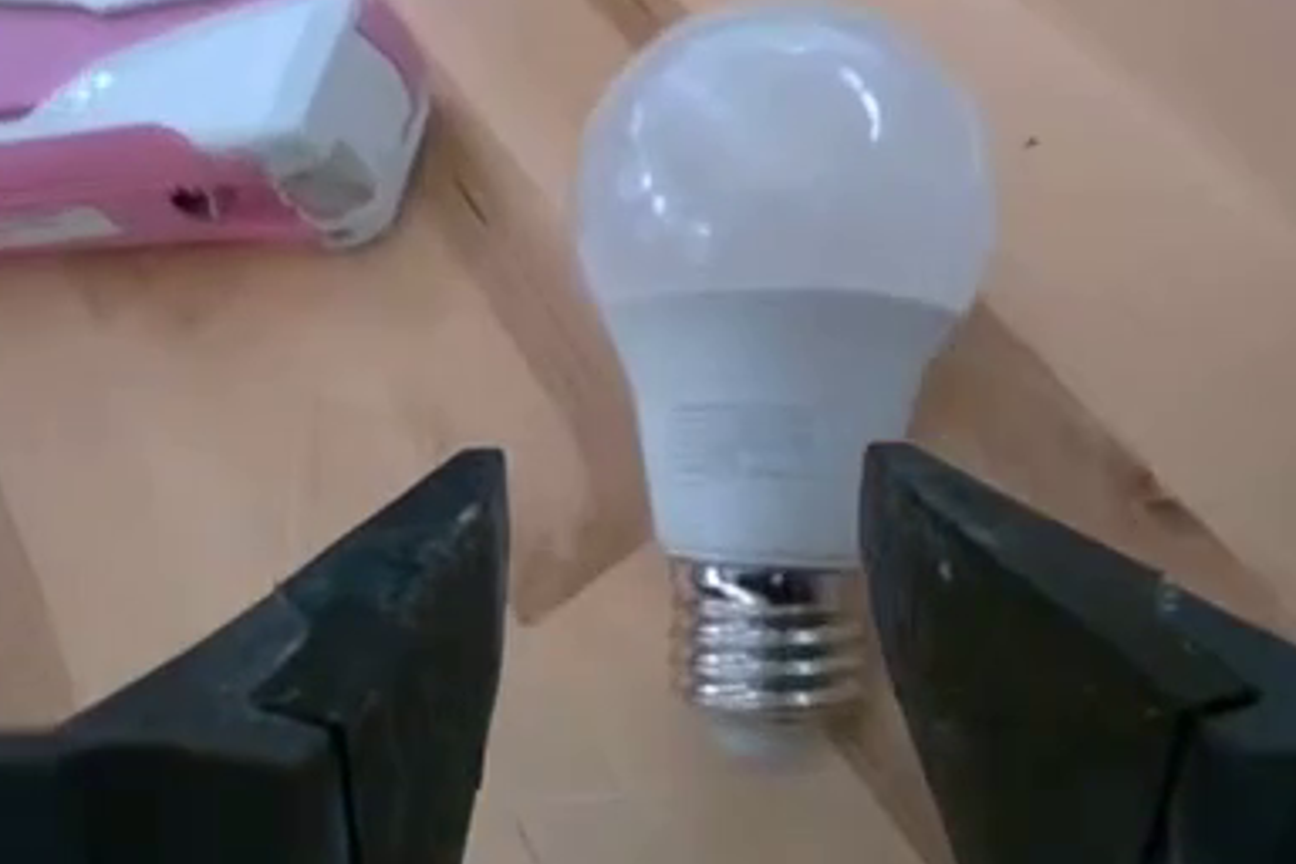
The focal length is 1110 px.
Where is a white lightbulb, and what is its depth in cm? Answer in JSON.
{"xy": [784, 248], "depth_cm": 13.2}
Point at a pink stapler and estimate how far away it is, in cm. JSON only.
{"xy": [59, 82], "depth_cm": 20.3}
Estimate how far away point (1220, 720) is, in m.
0.06
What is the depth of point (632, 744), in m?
0.16
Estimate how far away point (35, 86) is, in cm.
20.4
